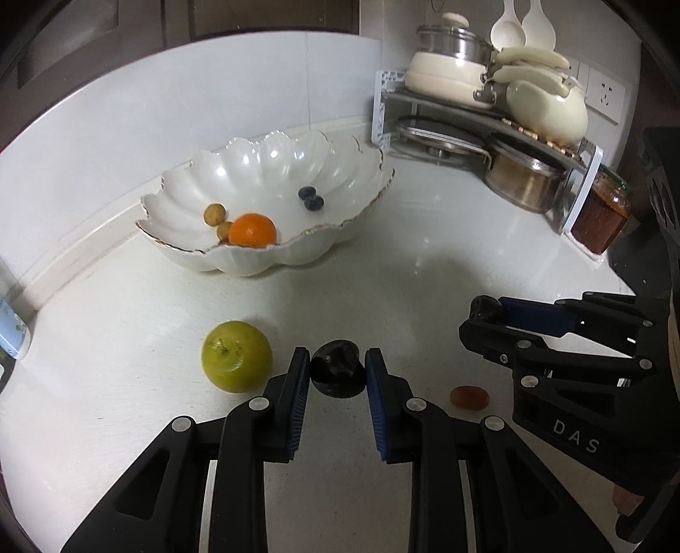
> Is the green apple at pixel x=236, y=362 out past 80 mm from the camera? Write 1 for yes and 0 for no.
1
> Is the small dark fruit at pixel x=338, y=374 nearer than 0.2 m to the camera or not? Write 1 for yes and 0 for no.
1
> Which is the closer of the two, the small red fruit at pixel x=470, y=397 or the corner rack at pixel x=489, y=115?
The small red fruit
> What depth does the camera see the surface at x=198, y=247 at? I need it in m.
Approx. 0.252 m
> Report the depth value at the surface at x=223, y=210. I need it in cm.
Approx. 28.2 cm
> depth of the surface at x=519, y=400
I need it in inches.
Approx. 2.7 in
